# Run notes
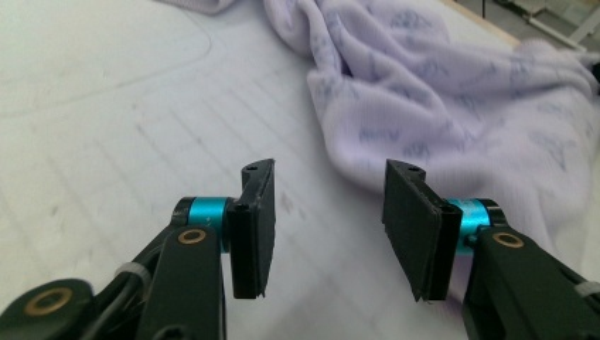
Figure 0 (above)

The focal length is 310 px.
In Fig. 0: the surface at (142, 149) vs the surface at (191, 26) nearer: the surface at (142, 149)
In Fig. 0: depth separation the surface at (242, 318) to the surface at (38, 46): 2.1in
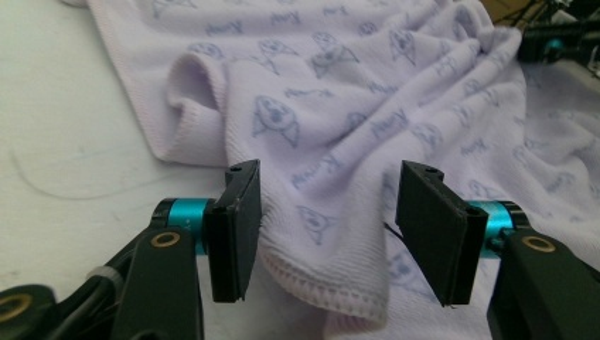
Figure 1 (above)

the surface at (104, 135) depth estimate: 5.7in
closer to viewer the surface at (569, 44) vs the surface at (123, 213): the surface at (123, 213)
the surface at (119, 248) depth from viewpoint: 4.5in
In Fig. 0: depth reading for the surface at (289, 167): 6.5in
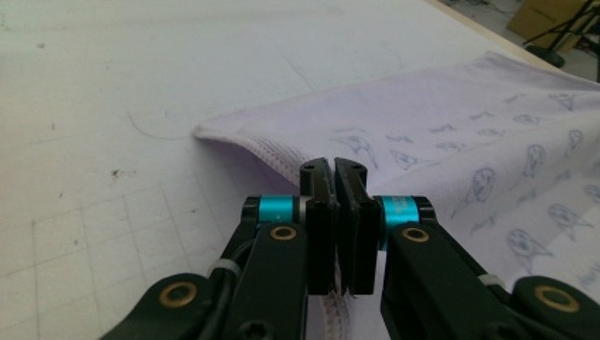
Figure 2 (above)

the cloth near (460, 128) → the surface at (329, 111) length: 4.5in
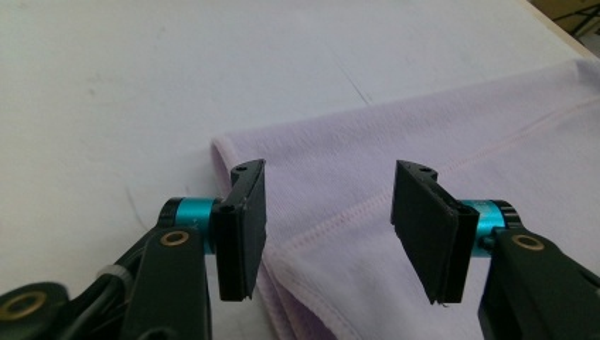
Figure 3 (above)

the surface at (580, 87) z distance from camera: 11.8in
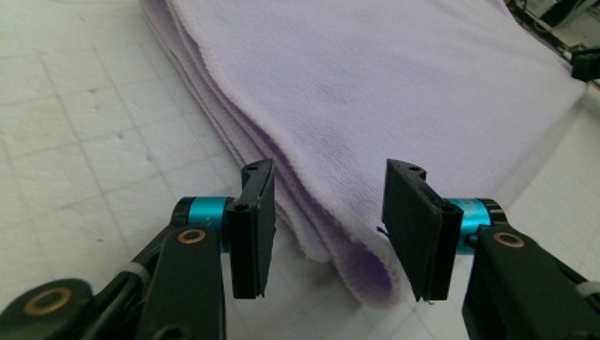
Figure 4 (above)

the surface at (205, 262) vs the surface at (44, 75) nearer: the surface at (205, 262)
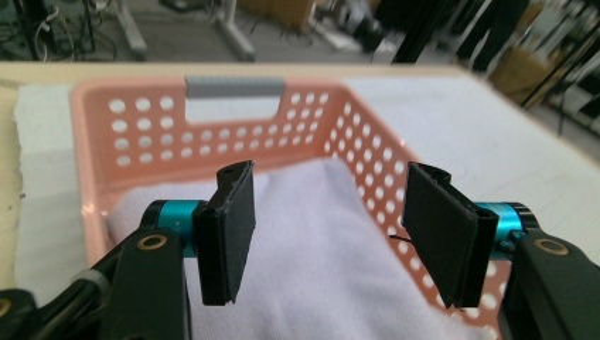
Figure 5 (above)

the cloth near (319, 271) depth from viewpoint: 9.2in
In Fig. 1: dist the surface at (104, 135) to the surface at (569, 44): 13.2in
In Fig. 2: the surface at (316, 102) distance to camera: 9.8in
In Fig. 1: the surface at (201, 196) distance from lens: 5.3in
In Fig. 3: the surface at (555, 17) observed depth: 84.9in
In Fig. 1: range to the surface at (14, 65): 6.1in
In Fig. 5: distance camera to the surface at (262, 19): 89.9in
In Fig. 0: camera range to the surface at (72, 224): 4.7in
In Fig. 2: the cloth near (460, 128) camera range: 10.2in
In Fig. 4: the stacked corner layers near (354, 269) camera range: 4.0in
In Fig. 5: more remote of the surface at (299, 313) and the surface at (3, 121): the surface at (3, 121)
